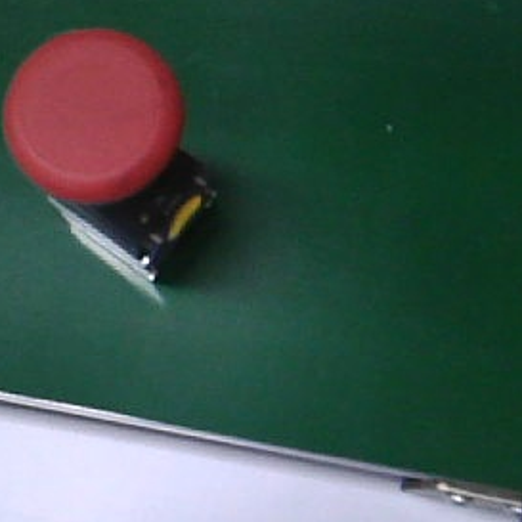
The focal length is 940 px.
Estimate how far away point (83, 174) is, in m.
0.195
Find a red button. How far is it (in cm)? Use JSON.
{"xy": [94, 106], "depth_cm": 19.7}
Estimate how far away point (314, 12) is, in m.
0.278
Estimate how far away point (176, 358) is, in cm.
26.1
